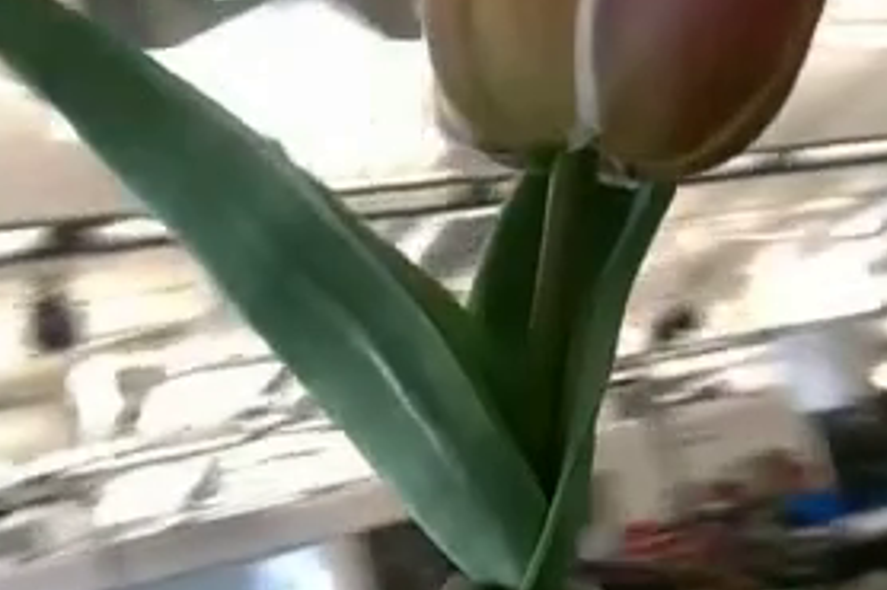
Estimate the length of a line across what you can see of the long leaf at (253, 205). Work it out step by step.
Real size ≈ 1.3 cm
Edge pixels: (198, 256), (295, 168)
Apparent size = sqrt((295 - 198)^2 + (256 - 168)^2) = 131 px
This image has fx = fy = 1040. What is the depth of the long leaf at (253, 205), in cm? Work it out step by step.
Depth = focal length * real size / apparent size = 1040 * 1.3 / 131 = 10.3 cm
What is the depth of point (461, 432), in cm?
9.7
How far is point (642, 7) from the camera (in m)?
0.093
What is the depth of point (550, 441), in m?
0.101
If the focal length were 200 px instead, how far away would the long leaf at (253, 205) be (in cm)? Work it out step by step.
Depth = focal length * real size / apparent size = 200 * 1.3 / 131 = 2.0 cm
